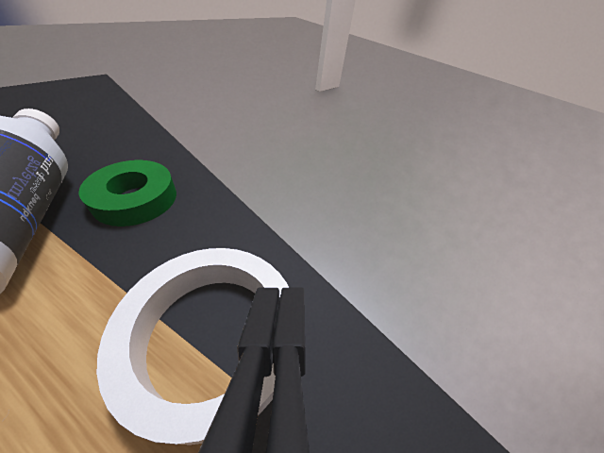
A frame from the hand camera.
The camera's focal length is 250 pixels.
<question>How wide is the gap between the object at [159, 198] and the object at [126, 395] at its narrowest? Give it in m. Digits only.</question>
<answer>0.070</answer>
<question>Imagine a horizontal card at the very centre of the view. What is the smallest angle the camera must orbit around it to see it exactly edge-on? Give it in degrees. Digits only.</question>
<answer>47</answer>
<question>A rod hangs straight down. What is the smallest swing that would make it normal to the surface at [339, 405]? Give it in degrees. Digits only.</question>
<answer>0</answer>
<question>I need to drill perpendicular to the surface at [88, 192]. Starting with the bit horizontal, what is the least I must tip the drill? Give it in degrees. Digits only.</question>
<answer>90</answer>
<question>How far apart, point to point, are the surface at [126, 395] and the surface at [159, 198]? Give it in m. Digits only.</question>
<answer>0.147</answer>
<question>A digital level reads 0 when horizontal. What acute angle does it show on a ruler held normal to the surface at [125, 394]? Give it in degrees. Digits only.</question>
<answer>90</answer>
